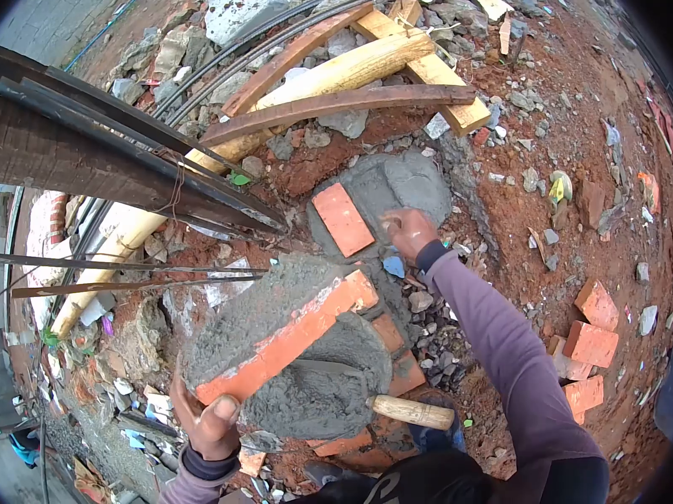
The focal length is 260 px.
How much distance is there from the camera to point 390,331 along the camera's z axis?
494mm

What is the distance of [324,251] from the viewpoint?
0.619 metres

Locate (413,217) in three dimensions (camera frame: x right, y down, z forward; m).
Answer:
(0.127, -0.056, 0.411)

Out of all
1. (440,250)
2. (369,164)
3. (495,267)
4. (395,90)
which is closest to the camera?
(395,90)

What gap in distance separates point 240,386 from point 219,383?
0.057 feet

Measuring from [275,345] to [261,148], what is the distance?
0.491 meters

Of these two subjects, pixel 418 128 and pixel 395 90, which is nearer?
pixel 395 90

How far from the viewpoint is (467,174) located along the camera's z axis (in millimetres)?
486

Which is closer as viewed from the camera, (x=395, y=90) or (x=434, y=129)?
(x=395, y=90)

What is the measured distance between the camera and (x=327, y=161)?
1.779ft

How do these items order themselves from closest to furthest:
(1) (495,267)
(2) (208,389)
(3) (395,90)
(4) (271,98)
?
1. (2) (208,389)
2. (3) (395,90)
3. (4) (271,98)
4. (1) (495,267)

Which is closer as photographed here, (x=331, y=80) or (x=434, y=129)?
(x=331, y=80)

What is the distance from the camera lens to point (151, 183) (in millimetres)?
158

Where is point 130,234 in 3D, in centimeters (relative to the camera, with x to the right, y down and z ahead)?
(-41.4, -3.8, 40.1)

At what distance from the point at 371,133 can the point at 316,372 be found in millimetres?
487

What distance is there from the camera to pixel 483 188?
47.3 cm

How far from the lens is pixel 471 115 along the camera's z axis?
0.308 metres

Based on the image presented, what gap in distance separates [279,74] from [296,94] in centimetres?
5.7

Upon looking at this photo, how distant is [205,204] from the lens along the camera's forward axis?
0.243m

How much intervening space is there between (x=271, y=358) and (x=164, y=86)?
785 mm

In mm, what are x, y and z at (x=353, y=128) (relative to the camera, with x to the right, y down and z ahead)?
(36, -249, 478)

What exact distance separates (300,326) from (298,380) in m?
0.246

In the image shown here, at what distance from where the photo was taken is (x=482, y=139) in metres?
0.450
